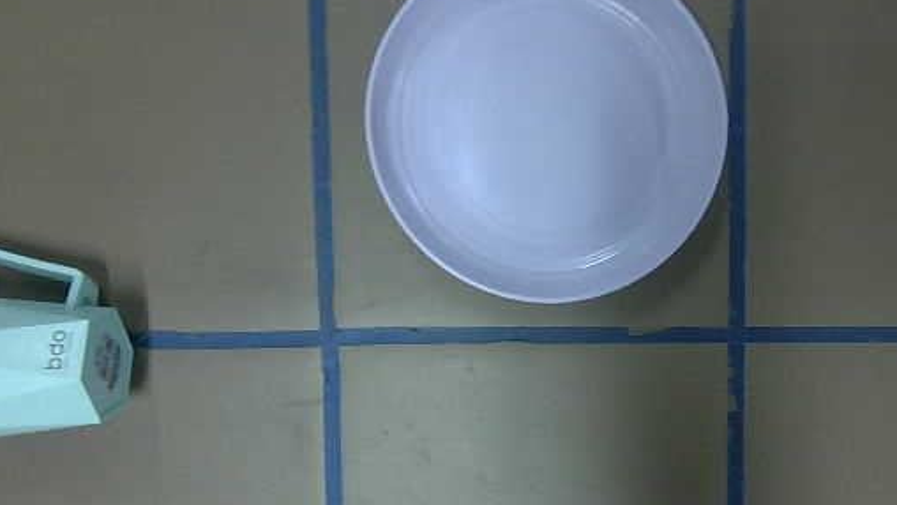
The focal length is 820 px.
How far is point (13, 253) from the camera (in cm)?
47.9
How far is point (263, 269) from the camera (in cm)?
48.4
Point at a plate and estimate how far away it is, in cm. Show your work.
Location: (546, 122)
Edges: (366, 120), (726, 120)
Size in pixels = 726 − 366 = 360 px
True size ≈ 20.2 cm
Depth = focal length × true size / size in pixels = 820 × 20.2 / 360 = 46.0 cm
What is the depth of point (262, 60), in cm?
47.5
